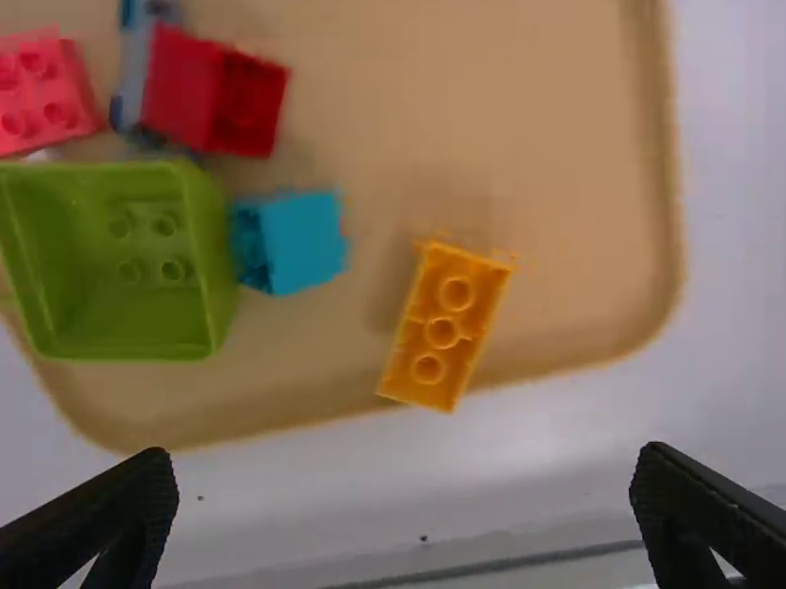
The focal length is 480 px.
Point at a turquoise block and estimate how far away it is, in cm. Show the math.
Location: (294, 242)
Edges: (232, 250), (344, 236)
Span in the image = √((344 - 232)² + (250 - 236)²) = 113 px
Physical span ≈ 4.0 cm
Depth = focal length · physical span / span in the image = 480 · 4.0 / 113 = 17.0 cm
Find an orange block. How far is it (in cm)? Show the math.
Location: (446, 323)
Edges: (401, 316), (484, 341)
Span in the image = √((484 - 401)² + (341 - 316)²) = 87 px
Physical span ≈ 3.2 cm
Depth = focal length · physical span / span in the image = 480 · 3.2 / 87 = 17.7 cm
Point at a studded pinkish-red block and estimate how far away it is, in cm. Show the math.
Location: (44, 96)
Edges: (35, 30), (53, 144)
Span in the image = √((53 - 35)² + (144 - 30)²) = 115 px
Physical span ≈ 3.8 cm
Depth = focal length · physical span / span in the image = 480 · 3.8 / 115 = 15.9 cm
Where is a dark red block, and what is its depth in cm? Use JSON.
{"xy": [213, 96], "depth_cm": 14.6}
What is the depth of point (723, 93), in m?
0.17
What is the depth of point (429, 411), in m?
0.22
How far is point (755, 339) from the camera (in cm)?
19.9
